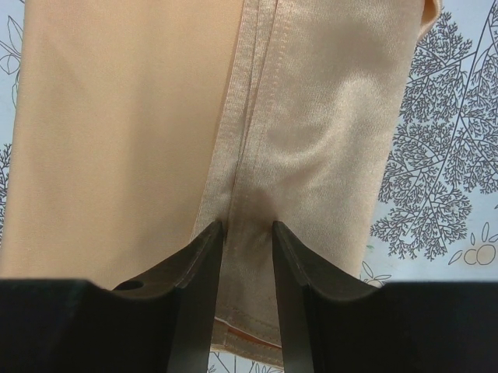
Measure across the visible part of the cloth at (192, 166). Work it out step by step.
True size: about 17.5 cm
Opposite edges: (13, 148), (379, 185)
Apparent size = sqrt((379 - 13)^2 + (185 - 148)^2) = 368 px
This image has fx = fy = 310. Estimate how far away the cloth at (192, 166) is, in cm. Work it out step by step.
Depth = focal length * true size / apparent size = 310 * 17.5 / 368 = 14.7 cm
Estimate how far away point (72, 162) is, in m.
0.146
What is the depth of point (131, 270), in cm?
15.2
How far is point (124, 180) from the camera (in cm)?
14.7
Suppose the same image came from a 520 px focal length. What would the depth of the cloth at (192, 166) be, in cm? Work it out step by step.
Depth = focal length * true size / apparent size = 520 * 17.5 / 368 = 24.7 cm
